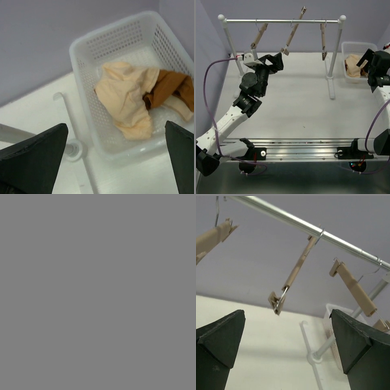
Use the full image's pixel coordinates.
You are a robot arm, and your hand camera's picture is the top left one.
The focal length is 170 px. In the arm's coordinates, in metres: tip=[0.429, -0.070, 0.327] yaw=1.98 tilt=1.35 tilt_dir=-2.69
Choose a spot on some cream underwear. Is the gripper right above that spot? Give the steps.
Cream underwear: pixel (127, 97)
Spot straight below the gripper: (144, 167)
Offset right in the image: about -0.021 m
Offset up in the image: about 0.140 m
Image right, in the arm's axes = (cos(yaw), sin(yaw)) = (cos(1.98), sin(1.98)) = (-0.398, 0.917)
Image up, in the arm's axes = (-sin(yaw), cos(yaw)) = (-0.917, -0.398)
Move = offset right * image right + offset up * image up = -0.021 * (-0.398, 0.917) + 0.140 * (-0.917, -0.398) = (-0.120, -0.075) m
New position = tip + move = (0.429, -0.070) + (-0.120, -0.075) = (0.309, -0.145) m
Distance to move = sqrt((-0.120)^2 + (-0.075)^2) = 0.142 m
Lined up (within 0.02 m)? 0.142 >= 0.02, so no
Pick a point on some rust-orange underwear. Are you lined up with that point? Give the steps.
Rust-orange underwear: pixel (170, 88)
Spot straight below the gripper: (144, 167)
Offset right in the image: about 0.076 m
Offset up in the image: about 0.156 m
Image right, in the arm's axes = (cos(yaw), sin(yaw)) = (cos(1.98), sin(1.98)) = (-0.398, 0.917)
Image up, in the arm's axes = (-sin(yaw), cos(yaw)) = (-0.917, -0.398)
Move = offset right * image right + offset up * image up = 0.076 * (-0.398, 0.917) + 0.156 * (-0.917, -0.398) = (-0.173, 0.008) m
New position = tip + move = (0.429, -0.070) + (-0.173, 0.008) = (0.256, -0.062) m
Distance to move = sqrt((-0.173)^2 + 0.008^2) = 0.173 m
Lined up (within 0.02 m)? 0.173 >= 0.02, so no
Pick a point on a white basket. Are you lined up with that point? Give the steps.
White basket: pixel (113, 36)
Spot straight below the gripper: (144, 167)
Offset right in the image: about -0.059 m
Offset up in the image: about 0.348 m
Image right, in the arm's axes = (cos(yaw), sin(yaw)) = (cos(1.98), sin(1.98)) = (-0.398, 0.917)
Image up, in the arm's axes = (-sin(yaw), cos(yaw)) = (-0.917, -0.398)
Move = offset right * image right + offset up * image up = -0.059 * (-0.398, 0.917) + 0.348 * (-0.917, -0.398) = (-0.296, -0.193) m
New position = tip + move = (0.429, -0.070) + (-0.296, -0.193) = (0.133, -0.263) m
Distance to move = sqrt((-0.296)^2 + (-0.193)^2) = 0.353 m
Lined up (within 0.02 m)? 0.353 >= 0.02, so no
